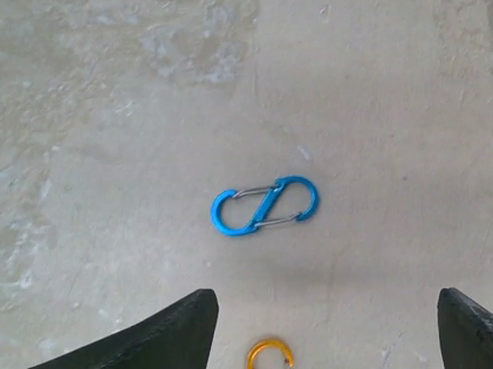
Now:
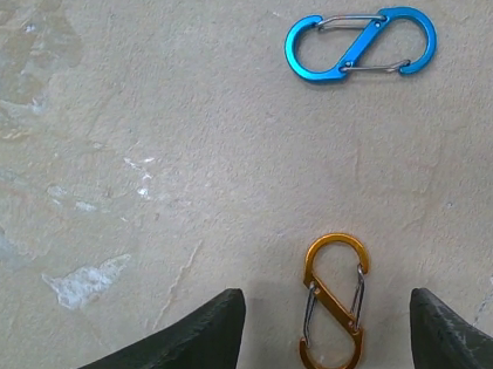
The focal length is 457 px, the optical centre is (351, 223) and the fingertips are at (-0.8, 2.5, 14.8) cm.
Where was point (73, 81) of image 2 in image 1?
[52, 259]
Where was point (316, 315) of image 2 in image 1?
out of view
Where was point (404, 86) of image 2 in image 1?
[300, 227]
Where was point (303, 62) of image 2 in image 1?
[226, 222]
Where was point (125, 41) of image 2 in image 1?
[90, 224]
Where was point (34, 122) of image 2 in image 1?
[23, 294]
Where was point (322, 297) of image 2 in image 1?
out of view
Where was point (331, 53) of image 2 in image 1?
[246, 211]
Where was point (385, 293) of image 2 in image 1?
out of view
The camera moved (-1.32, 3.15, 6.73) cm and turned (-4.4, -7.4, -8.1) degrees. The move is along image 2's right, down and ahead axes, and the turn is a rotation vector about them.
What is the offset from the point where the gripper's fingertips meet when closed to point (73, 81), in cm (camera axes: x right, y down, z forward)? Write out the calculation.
Same point in image 1: (52, 259)
Lens distortion: small
Without the rotation = (52, 259) rotated by (4.4, 7.4, 8.1) degrees = (130, 187)
Shift in y = 187 - 81 = 106 px
Pixels from centre = 187 - 223 = -36 px
Depth = (focal length * move down - pixels from centre * move ahead) / shift = (457 * 3.15 - (-36) * 6.73) / 106 = (1439.55 - (-242.28)) / 106 = 1681.83 / 106 = 15.9 cm
Right of the camera ~ -9.9 cm
Down from the camera ~ -5.0 cm
Offset = (right, down, depth) - fingertips = (-9.9, -5.0, 15.9) - (-0.8, 2.5, 14.8) = (-9.1, -7.5, 1.1) cm
Between the fingers? no
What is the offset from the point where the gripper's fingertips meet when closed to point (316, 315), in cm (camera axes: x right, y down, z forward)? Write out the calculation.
Same point in image 1: out of view, so can't triangulate
Estimated depth ~ 16.3 cm
Right of the camera = (x - centre x) * depth / focal length = (316 - 351) * 16.3 / 457 = -1.2 cm
Down from the camera = (y - centre y) * depth / focal length = (315 - 223) * 16.3 / 457 = 3.3 cm
Offset = (right, down, depth) - fingertips = (-1.2, 3.3, 16.3) - (-0.8, 2.5, 14.8) = (-0.4, 0.8, 1.5) cm
Between the fingers? maybe
